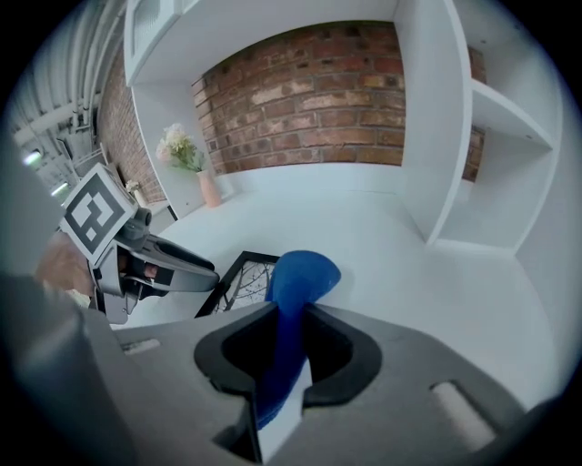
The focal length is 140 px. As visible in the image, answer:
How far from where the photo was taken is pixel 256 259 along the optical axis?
0.644ft

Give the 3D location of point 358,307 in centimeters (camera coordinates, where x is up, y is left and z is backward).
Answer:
(-8.2, -7.4, -13.2)

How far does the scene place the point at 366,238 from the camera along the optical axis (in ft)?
0.71

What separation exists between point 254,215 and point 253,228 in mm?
64

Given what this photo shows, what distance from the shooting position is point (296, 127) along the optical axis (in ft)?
1.30

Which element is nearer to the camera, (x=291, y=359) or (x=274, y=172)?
(x=291, y=359)

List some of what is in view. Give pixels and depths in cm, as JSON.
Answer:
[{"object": "blue cloth", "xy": [301, 277], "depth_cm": 11.2}]

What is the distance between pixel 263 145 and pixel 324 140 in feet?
0.76

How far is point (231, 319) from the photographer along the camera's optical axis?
7.1 centimetres

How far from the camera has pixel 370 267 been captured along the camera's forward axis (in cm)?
17.1

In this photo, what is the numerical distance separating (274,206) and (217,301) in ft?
0.90

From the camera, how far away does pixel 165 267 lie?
0.359 feet

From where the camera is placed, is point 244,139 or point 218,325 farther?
point 244,139

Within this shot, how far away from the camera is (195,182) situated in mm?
450

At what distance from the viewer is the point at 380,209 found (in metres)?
0.28

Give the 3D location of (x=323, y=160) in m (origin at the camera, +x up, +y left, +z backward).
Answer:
(0.252, -0.110, -0.437)

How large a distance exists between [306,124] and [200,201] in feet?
1.60

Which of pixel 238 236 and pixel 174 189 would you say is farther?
pixel 174 189
